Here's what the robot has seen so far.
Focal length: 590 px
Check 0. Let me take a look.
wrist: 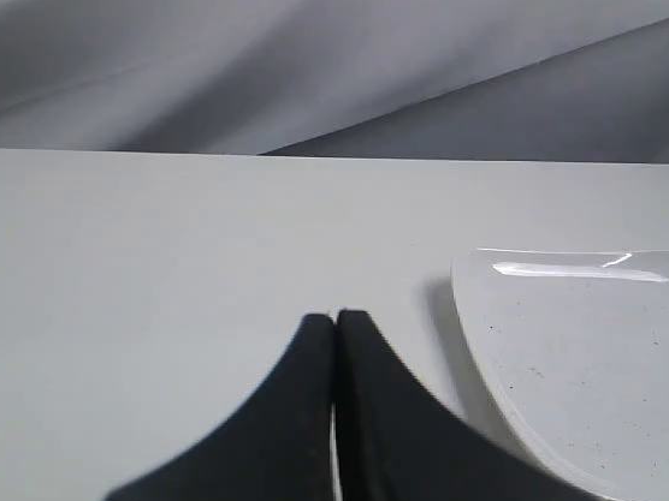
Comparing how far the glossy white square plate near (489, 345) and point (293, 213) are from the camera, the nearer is the glossy white square plate near (489, 345).
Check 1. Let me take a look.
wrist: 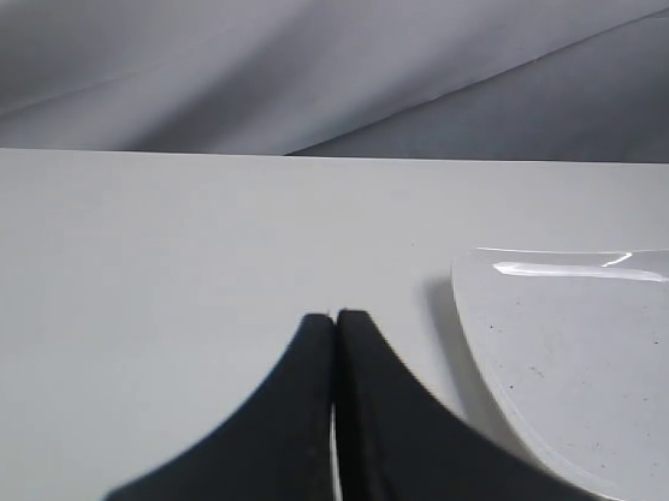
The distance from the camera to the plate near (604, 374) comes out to 39.0 cm.
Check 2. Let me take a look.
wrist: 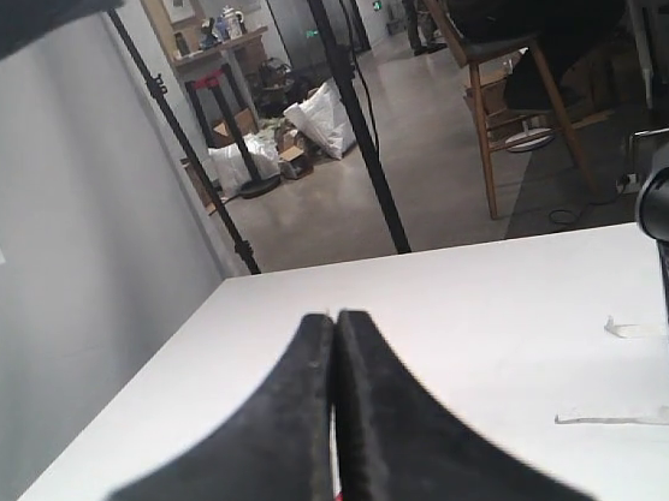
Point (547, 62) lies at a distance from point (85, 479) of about 218.7 cm.
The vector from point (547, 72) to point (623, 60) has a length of 130.7 cm.
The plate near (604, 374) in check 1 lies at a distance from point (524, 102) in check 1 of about 51.7 cm.
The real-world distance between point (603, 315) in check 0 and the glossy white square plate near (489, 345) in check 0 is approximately 9.9 cm.
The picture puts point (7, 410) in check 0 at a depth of 34.8 cm.
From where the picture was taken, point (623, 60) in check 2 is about 328.5 cm away.
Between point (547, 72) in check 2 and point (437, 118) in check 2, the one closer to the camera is point (547, 72) in check 2.
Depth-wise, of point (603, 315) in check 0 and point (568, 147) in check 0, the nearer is point (603, 315) in check 0.
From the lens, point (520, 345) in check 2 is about 62.1 cm away.
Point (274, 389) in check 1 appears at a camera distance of 8.6 cm.
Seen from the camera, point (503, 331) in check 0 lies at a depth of 42.1 cm.
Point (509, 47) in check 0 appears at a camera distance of 76.9 cm.
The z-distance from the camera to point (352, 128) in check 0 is 80.8 cm.
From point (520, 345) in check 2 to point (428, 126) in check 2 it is 343.0 cm.
